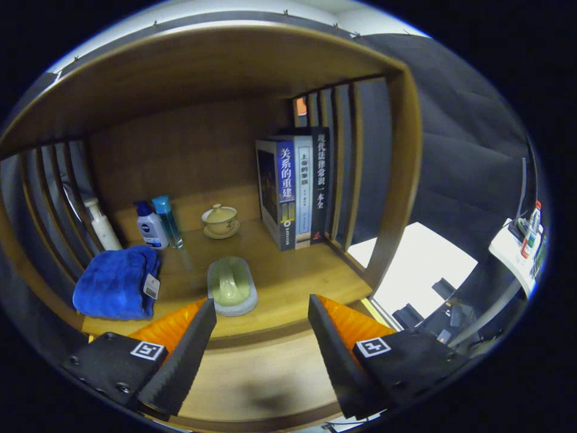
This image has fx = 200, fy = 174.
What depth would a depth sensor at the camera report for the blue-capped lotion bottle at (151, 225)?
Approx. 14.6 inches

From the camera, how far is point (167, 272)?
Approx. 13.3 inches

Is the distance from the camera to the handle at (232, 285) greater than the distance to the wooden countertop at (294, 276)?
No

What's the 3D distance point (130, 155) to point (302, 110)?
Approx. 17.8 inches

How much distance separates the camera from the tag at (151, 286)?
Approx. 10.5 inches

